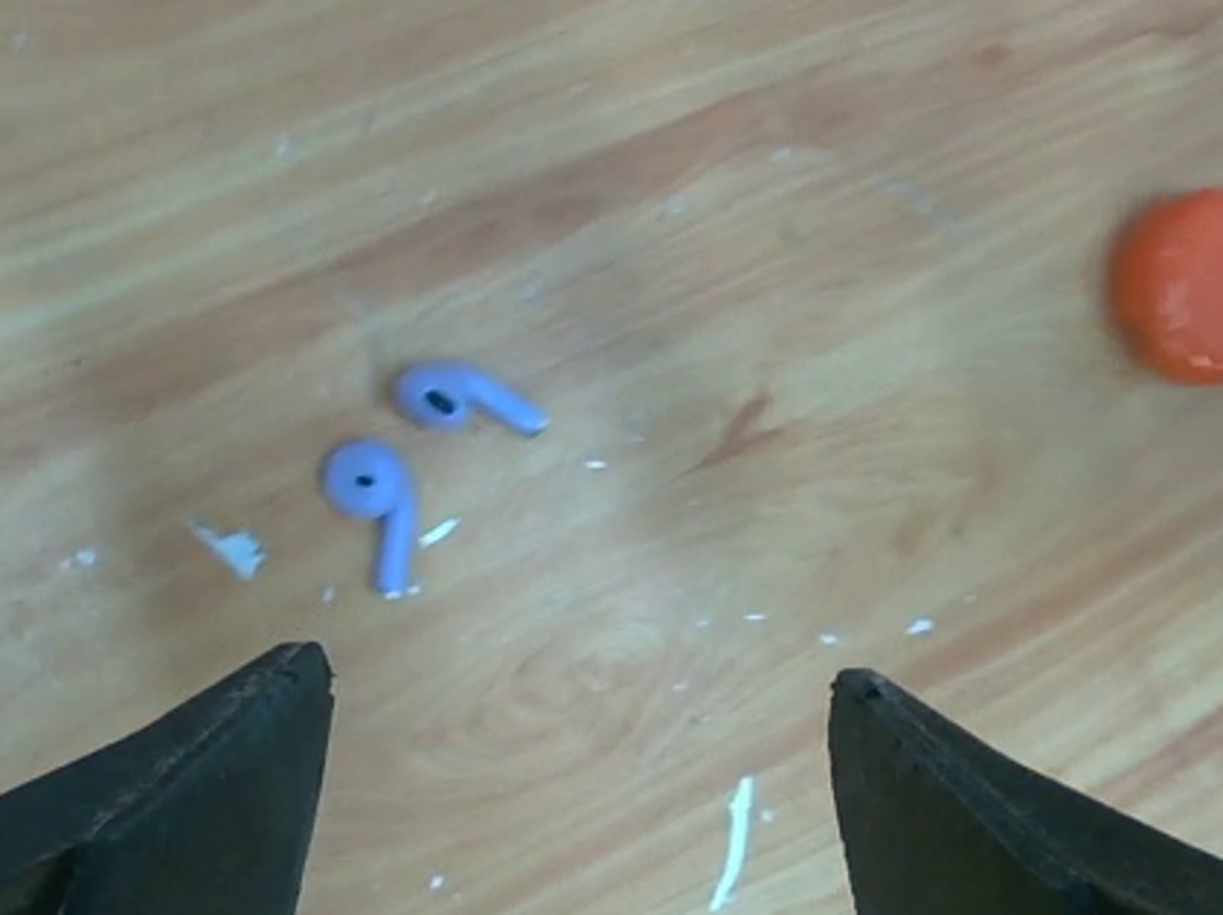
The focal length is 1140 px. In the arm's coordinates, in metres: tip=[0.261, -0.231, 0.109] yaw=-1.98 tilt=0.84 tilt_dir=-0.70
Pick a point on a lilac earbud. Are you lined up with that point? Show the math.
Lilac earbud: at (367, 483)
Spot straight below the gripper: (432, 592)
Gap right in the picture ≈ -0.014 m
Gap up in the picture ≈ 0.023 m
Picture right, in the arm's axes = (cos(yaw), sin(yaw)) = (cos(-1.98), sin(-1.98)) = (-0.398, -0.917)
Picture up, in the arm's axes = (-sin(yaw), cos(yaw)) = (0.917, -0.398)
Move = gap right * picture right + gap up * picture up = -0.014 * (-0.398, -0.917) + 0.023 * (0.917, -0.398) = (0.027, 0.004) m
Goal = tip + move = (0.261, -0.231) + (0.027, 0.004) = (0.288, -0.227) m
Length of the move = sqrt(0.027^2 + 0.004^2) = 0.027 m
Lined up (within 0.02 m)? 0.027 >= 0.02, so no
